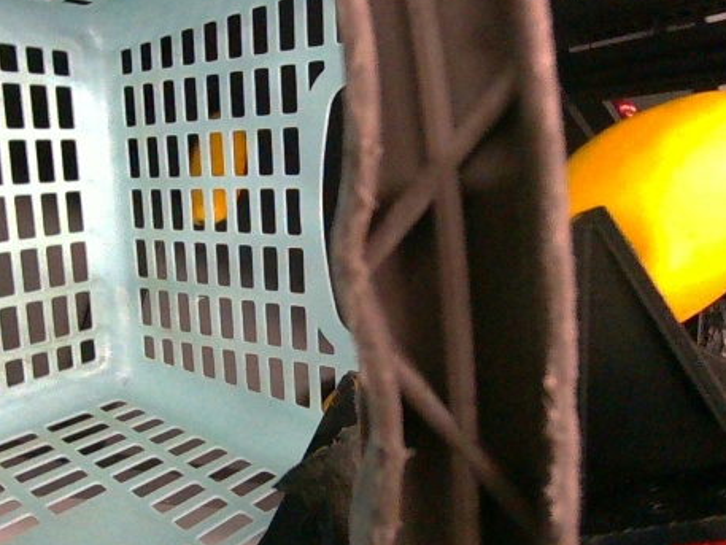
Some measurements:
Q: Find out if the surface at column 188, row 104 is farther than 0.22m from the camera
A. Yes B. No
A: A
